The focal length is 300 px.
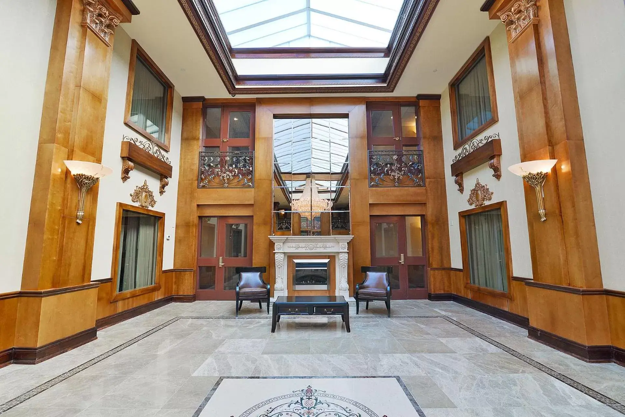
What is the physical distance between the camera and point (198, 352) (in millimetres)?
3637

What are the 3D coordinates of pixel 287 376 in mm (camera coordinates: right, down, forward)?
(-243, 1650, 2904)

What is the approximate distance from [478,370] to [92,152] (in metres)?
5.45

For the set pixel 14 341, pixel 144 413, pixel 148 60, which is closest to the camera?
pixel 144 413

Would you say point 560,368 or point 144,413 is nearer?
point 144,413

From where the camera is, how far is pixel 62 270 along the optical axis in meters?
3.62

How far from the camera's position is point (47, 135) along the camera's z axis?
3629 millimetres

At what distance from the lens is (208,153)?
748 cm

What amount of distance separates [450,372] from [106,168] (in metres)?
4.71

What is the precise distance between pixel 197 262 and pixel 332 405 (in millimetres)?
5665

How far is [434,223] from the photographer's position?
286 inches

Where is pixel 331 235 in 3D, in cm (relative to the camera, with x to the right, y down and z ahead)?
(44, 65, 709)

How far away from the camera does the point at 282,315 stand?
4684 mm

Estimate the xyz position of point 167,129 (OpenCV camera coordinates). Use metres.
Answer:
(-3.33, -1.83, 6.83)

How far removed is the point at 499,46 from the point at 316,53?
385 centimetres

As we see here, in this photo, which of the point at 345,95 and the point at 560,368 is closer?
the point at 560,368

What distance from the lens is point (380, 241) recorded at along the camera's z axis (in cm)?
738

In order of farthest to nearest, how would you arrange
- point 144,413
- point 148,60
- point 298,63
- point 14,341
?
1. point 298,63
2. point 148,60
3. point 14,341
4. point 144,413

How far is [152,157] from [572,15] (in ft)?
23.0

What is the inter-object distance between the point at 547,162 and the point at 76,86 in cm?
611

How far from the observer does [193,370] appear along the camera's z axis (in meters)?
3.08

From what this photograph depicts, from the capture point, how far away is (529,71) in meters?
4.10

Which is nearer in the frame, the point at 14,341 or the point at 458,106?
the point at 14,341
